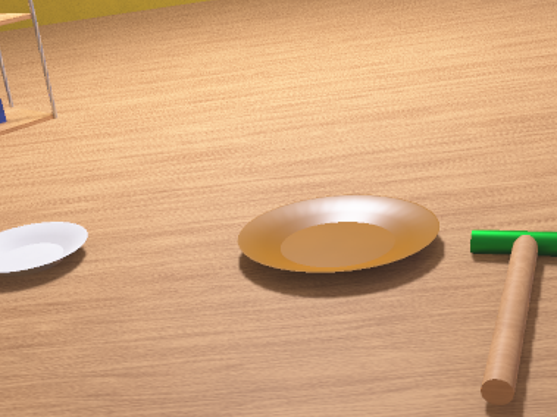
<question>Find the depth of the plate seen at (25, 248). Measure in cm. A rough figure will do.</question>
<answer>In this image, the depth of the plate seen at (25, 248) is roughly 107 centimeters.</answer>
<question>Find the depth of the hammer seen at (516, 298). Measure in cm. A rough figure will do.</question>
<answer>In this image, the depth of the hammer seen at (516, 298) is roughly 76 centimeters.</answer>
<question>Find the depth of pixel (2, 241). Measure in cm. A rough figure will do.</question>
<answer>In this image, the depth of pixel (2, 241) is roughly 107 centimeters.</answer>
<question>Find the depth of pixel (326, 235). Measure in cm. A rough figure will do.</question>
<answer>In this image, the depth of pixel (326, 235) is roughly 100 centimeters.</answer>
<question>Find the depth of pixel (431, 175). Measure in cm. A rough figure will do.</question>
<answer>In this image, the depth of pixel (431, 175) is roughly 118 centimeters.</answer>
<question>Find the depth of pixel (497, 185). Measure in cm. A rough figure will do.</question>
<answer>In this image, the depth of pixel (497, 185) is roughly 111 centimeters.</answer>
